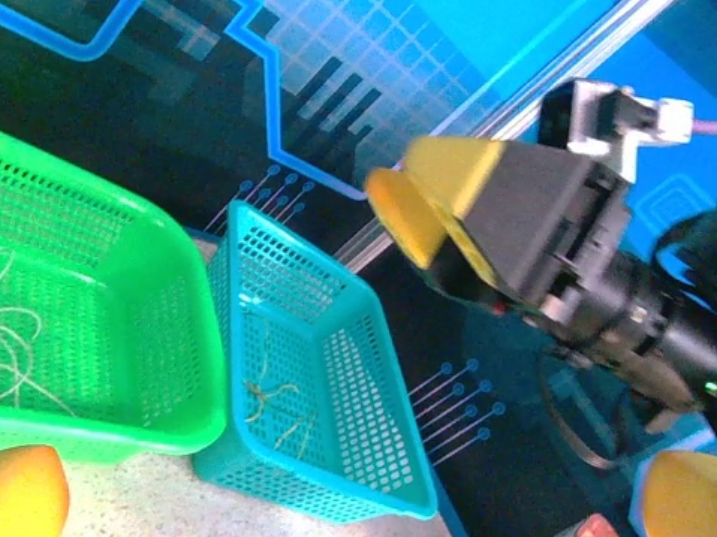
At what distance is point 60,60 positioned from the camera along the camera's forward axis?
0.54 meters

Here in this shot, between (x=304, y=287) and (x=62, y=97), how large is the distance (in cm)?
37.0

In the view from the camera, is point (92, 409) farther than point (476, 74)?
No

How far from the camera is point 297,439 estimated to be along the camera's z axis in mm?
658

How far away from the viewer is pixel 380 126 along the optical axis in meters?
0.81

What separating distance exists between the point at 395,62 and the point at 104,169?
37.7cm

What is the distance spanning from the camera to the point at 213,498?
0.52m

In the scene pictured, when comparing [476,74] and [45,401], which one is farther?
[476,74]

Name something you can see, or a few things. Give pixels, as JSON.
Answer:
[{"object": "teal basket", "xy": [368, 483]}, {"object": "yellowish cable", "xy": [259, 394]}]

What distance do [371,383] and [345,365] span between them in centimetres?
5.7

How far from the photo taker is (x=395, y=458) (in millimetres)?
641

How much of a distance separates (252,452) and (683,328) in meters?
0.31

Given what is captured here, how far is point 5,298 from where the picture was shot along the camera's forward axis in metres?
0.48

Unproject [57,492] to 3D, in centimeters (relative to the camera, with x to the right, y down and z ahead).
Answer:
(-4.8, 3.6, 9.2)

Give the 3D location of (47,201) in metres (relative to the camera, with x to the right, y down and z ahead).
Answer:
(-0.278, -0.060, 0.510)

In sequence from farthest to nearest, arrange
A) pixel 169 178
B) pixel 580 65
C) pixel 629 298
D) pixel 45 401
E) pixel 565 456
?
pixel 580 65 → pixel 565 456 → pixel 169 178 → pixel 45 401 → pixel 629 298

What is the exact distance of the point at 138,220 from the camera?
0.56m

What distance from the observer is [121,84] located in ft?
1.93
